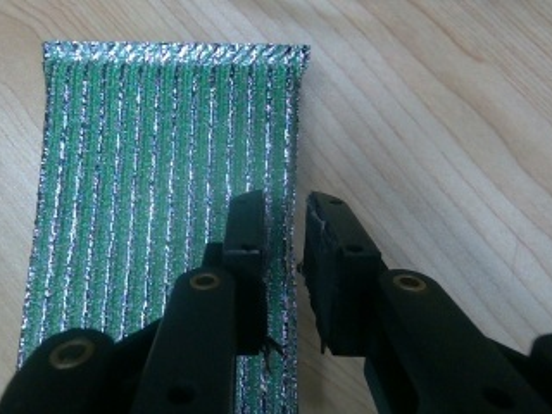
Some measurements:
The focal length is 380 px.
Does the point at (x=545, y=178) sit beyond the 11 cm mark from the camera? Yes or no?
Yes.

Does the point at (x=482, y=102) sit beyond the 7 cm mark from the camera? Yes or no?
Yes.

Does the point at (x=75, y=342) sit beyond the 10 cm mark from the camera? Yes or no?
No.

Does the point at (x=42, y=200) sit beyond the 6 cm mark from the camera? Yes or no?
Yes.

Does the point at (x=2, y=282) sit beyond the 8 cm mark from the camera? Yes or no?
Yes.

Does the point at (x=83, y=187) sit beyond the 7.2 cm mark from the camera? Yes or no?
Yes.

